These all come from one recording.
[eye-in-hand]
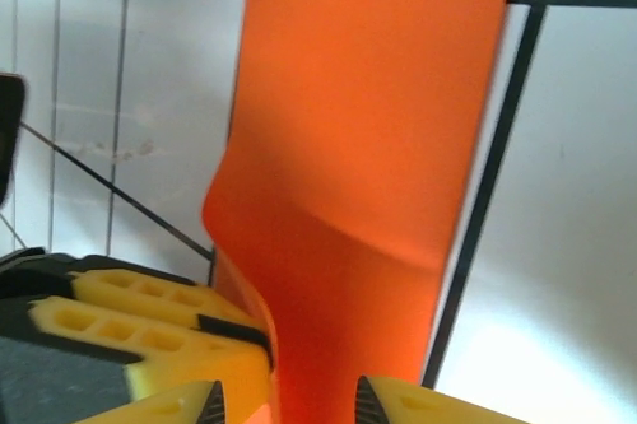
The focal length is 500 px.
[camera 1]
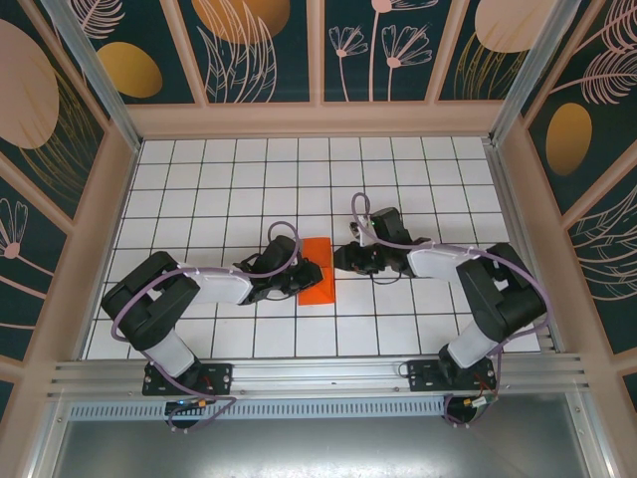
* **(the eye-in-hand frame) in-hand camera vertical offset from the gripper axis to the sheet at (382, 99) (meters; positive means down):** -0.041
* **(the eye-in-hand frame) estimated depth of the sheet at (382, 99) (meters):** 0.133
